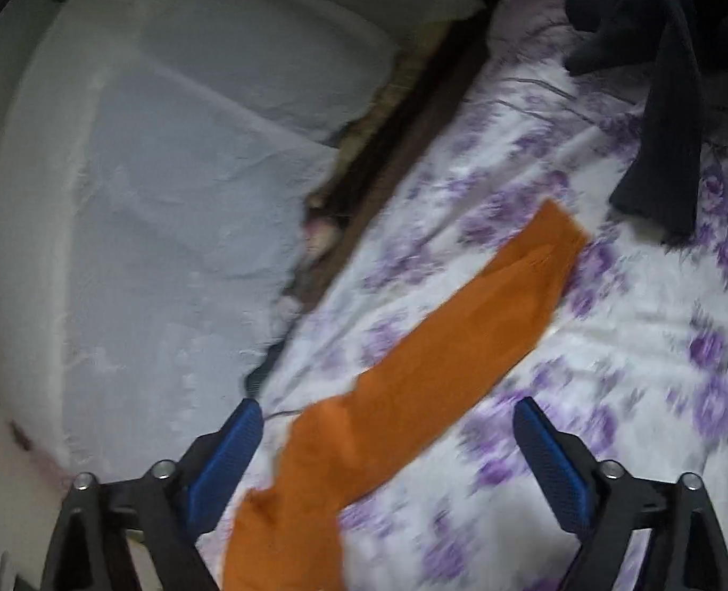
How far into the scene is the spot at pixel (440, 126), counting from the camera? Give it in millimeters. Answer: Around 485 millimeters.
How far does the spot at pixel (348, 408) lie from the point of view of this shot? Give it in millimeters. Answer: That's 291 millimeters.
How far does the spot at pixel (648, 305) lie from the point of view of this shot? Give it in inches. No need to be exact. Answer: The depth is 4 inches.
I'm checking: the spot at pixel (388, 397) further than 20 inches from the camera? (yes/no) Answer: No
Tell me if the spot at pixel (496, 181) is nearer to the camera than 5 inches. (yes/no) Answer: No
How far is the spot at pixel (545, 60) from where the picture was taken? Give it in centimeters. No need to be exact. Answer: Estimated at 20 centimeters.
